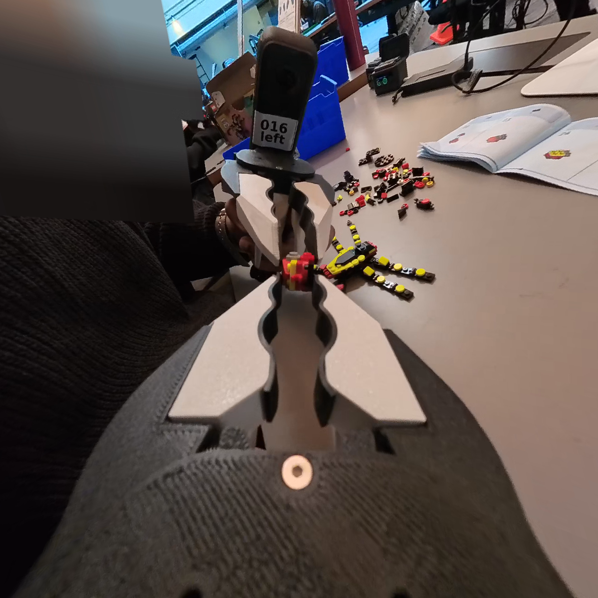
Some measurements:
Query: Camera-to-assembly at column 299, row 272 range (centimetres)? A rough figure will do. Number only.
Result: 14
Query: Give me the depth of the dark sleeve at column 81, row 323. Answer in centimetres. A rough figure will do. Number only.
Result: 20
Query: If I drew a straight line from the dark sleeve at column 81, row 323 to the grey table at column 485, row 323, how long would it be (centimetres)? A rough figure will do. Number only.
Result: 32
